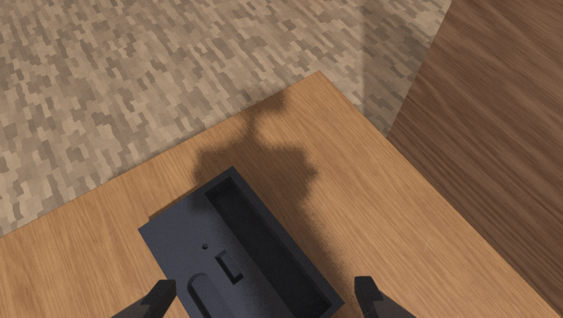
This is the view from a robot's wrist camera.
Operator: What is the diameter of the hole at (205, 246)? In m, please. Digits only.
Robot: 0.006
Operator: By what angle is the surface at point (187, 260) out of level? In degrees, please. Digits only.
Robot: 0
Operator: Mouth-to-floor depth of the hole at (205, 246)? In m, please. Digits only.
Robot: 0.005
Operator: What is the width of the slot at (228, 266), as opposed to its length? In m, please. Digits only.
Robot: 0.011
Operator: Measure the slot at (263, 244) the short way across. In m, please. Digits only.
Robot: 0.032
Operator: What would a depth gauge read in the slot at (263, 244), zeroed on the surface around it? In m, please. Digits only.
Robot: 0.023
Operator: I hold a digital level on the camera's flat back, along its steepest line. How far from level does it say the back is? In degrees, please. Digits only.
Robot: 29
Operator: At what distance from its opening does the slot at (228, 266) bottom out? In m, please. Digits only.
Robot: 0.013
